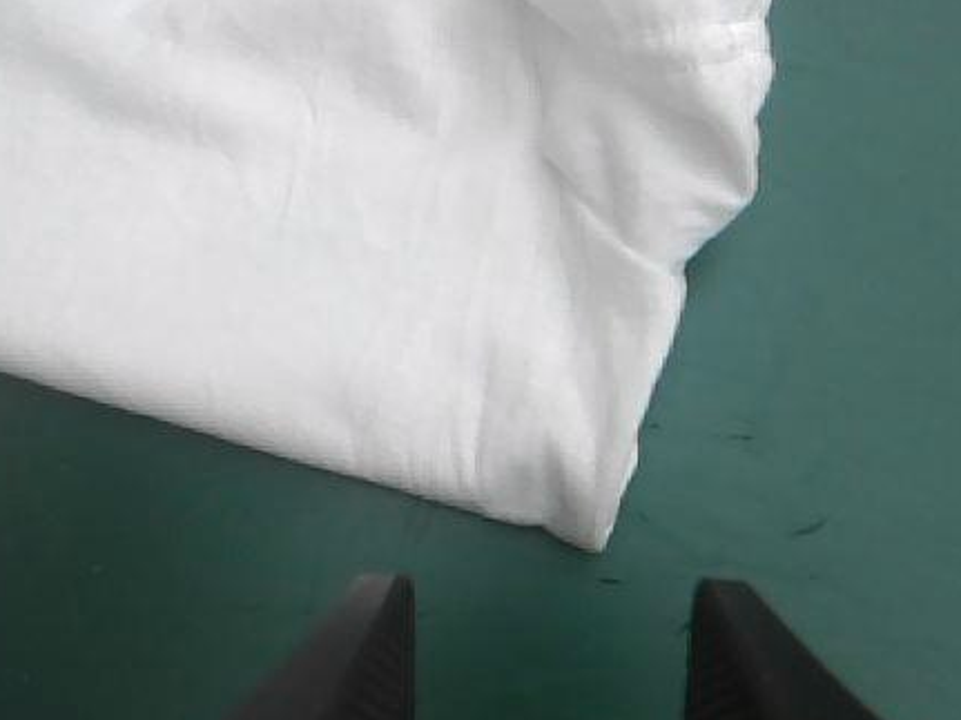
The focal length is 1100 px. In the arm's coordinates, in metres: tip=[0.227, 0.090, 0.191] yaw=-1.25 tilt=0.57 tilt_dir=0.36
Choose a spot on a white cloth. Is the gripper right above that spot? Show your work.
White cloth: at (331, 174)
Spot straight below the gripper: (554, 630)
Offset right in the picture ≈ -0.051 m
Offset up in the picture ≈ 0.097 m
Picture right, in the arm's axes = (cos(yaw), sin(yaw)) = (cos(-1.25), sin(-1.25)) = (0.315, -0.949)
Picture up, in the arm's axes = (-sin(yaw), cos(yaw)) = (0.949, 0.315)
Move = offset right · picture right + offset up · picture up = -0.051 · (0.315, -0.949) + 0.097 · (0.949, 0.315) = (0.076, 0.079) m
Target = tip + move = (0.227, 0.090) + (0.076, 0.079) = (0.303, 0.169) m
Distance to move = √(0.076² + 0.079²) = 0.110 m
Lined up (within 0.02 m)? 0.110 ≥ 0.02, so no
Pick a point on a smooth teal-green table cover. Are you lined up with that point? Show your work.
Smooth teal-green table cover: at (955, 409)
Spot straight below the gripper: (554, 630)
Offset right in the picture ≈ 0.084 m
Offset up in the picture ≈ 0.048 m
Picture right, in the arm's axes = (cos(yaw), sin(yaw)) = (cos(-1.25), sin(-1.25)) = (0.315, -0.949)
Picture up, in the arm's axes = (-sin(yaw), cos(yaw)) = (0.949, 0.315)
Move = offset right · picture right + offset up · picture up = 0.084 · (0.315, -0.949) + 0.048 · (0.949, 0.315) = (0.072, -0.065) m
Target = tip + move = (0.227, 0.090) + (0.072, -0.065) = (0.299, 0.025) m
Distance to move = √(0.072² + (-0.065)²) = 0.097 m
Lined up (within 0.02 m)? 0.097 ≥ 0.02, so no
